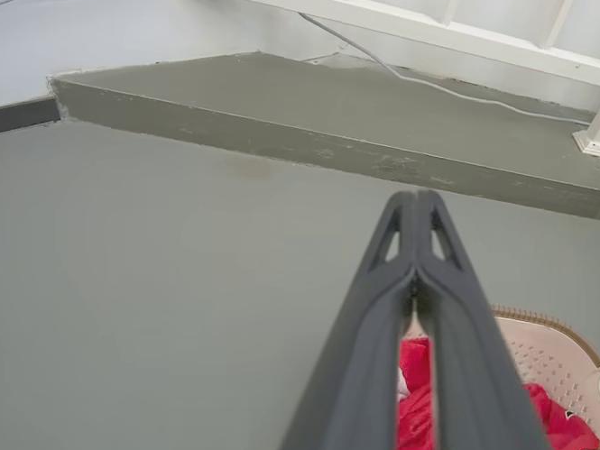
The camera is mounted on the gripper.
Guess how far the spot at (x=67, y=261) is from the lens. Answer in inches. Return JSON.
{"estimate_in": 25.0}
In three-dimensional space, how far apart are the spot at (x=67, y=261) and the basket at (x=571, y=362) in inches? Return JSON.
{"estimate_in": 24.7}
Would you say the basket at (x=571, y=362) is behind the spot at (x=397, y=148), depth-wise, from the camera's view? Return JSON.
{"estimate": false}
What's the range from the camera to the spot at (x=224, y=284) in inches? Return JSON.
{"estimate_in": 24.7}
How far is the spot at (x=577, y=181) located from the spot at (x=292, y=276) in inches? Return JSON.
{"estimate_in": 22.0}
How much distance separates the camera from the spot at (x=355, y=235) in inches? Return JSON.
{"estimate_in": 27.6}
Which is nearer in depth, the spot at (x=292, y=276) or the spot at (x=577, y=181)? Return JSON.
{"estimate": "spot at (x=292, y=276)"}
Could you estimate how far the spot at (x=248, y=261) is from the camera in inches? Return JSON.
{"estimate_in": 25.7}
